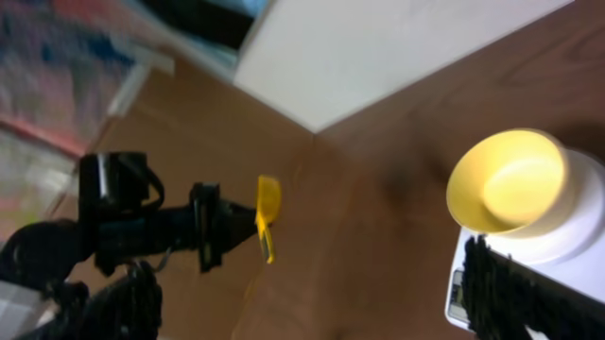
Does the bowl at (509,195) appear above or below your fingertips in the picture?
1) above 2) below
1
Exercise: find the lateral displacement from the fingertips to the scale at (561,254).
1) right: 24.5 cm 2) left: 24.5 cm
1
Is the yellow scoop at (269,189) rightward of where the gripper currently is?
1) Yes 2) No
2
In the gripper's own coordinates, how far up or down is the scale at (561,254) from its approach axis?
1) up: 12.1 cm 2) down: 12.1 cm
2
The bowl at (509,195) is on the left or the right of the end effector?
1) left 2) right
2
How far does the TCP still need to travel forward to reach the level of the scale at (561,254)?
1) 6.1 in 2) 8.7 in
1
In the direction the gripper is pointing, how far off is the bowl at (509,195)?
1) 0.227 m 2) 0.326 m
1
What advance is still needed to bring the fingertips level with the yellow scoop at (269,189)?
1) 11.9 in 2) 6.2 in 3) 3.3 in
1
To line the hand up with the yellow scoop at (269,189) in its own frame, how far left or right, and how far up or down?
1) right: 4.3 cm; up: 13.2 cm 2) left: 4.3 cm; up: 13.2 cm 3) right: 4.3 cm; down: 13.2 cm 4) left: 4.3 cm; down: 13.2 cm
4
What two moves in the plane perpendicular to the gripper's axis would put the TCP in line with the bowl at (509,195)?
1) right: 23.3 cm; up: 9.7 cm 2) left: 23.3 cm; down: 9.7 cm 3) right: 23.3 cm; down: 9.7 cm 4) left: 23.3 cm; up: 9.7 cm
3
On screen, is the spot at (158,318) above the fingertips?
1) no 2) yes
1
